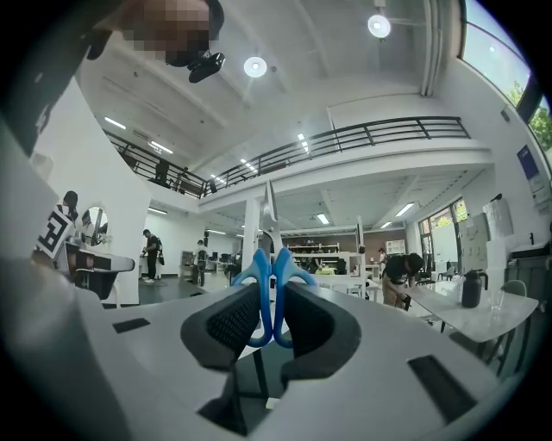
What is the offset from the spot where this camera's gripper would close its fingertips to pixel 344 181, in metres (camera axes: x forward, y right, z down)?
(1.951, 1.251, -0.658)

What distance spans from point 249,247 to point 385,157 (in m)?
3.044

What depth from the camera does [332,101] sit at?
2794mm

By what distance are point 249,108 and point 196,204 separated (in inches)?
164.37

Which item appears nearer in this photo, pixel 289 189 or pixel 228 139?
pixel 289 189

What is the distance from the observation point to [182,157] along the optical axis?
607.9cm

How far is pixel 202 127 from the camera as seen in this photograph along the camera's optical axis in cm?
475.2

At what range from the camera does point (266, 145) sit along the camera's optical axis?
617.6 cm

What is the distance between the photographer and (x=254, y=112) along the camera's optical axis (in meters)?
4.319

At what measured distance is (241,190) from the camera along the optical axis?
318.8 cm

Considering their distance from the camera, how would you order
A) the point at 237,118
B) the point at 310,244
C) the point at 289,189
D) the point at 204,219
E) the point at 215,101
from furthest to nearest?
1. the point at 310,244
2. the point at 204,219
3. the point at 237,118
4. the point at 215,101
5. the point at 289,189

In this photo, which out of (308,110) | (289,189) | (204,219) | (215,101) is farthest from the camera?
(204,219)

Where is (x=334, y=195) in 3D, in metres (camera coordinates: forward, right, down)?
(3.172, 1.589, -0.545)

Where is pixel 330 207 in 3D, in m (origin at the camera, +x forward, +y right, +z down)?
(3.576, 1.672, -0.259)

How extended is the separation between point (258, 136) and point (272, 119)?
216.7cm

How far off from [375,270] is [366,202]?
14.566ft

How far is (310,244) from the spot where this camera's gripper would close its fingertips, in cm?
736.9

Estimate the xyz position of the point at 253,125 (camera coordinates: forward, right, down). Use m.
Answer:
(4.063, -0.702, -3.235)

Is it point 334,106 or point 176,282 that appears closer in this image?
point 334,106

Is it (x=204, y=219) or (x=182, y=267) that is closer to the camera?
(x=182, y=267)

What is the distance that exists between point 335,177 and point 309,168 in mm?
513

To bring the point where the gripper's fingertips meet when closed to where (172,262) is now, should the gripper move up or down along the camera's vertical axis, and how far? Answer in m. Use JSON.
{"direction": "down", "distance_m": 1.769}

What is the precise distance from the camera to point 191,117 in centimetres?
415.5

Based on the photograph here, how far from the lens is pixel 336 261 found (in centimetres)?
624.0

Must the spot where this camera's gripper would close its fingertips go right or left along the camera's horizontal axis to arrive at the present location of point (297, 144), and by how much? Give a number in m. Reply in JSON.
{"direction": "right", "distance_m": 0.598}

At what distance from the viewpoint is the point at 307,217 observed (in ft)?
16.482

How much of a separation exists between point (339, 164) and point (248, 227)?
2.190 metres
